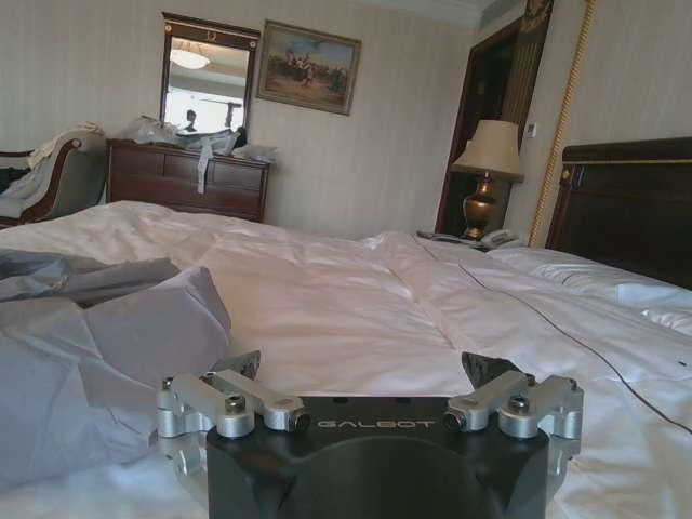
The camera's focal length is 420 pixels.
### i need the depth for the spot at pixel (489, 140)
Roughly 2.481 m.

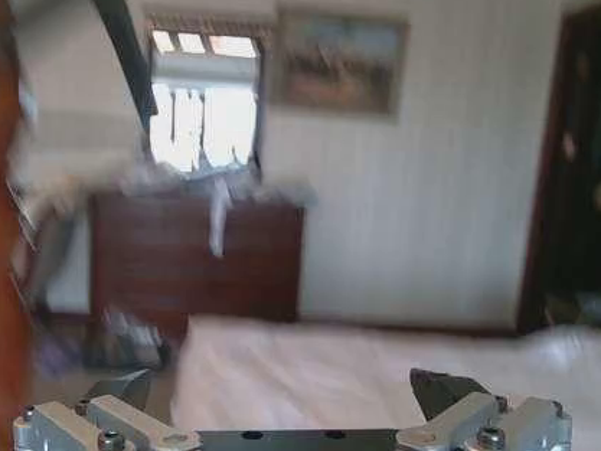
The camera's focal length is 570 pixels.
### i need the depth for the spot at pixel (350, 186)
Roughly 3.682 m.

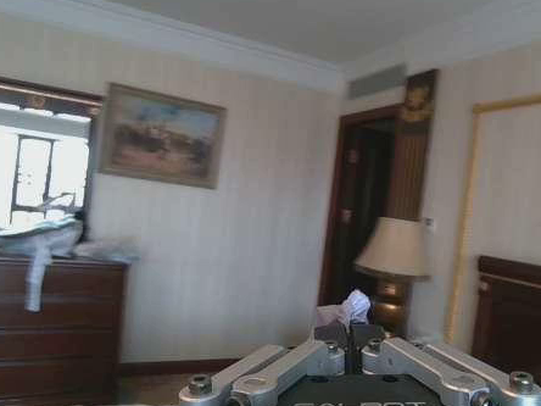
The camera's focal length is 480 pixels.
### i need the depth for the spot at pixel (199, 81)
Roughly 3.610 m.

